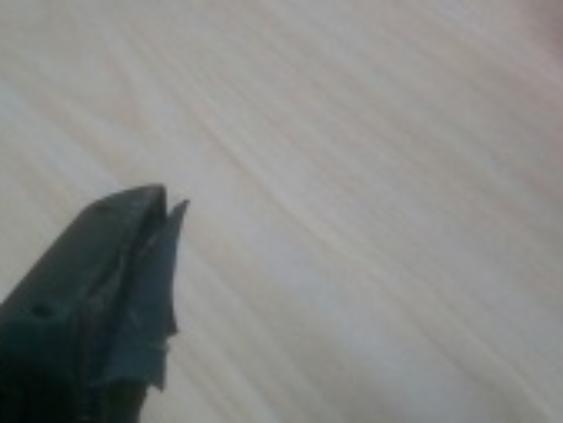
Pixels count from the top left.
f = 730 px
nearer the camera? the spot at pixel x=198, y=141 or the spot at pixel x=88, y=14
Reply in plain English.
The spot at pixel x=198, y=141 sits closer.

i need the depth for the spot at pixel x=428, y=191
Reply in plain English.
That's 15.3cm.

Of the spot at pixel x=88, y=178 and the spot at pixel x=501, y=418, which one is farther from the camera? Reply in plain English.
The spot at pixel x=88, y=178, I'd say.

Estimate depth: the spot at pixel x=444, y=111. Reply in plain English.
Roughly 16.4cm from the viewpoint.

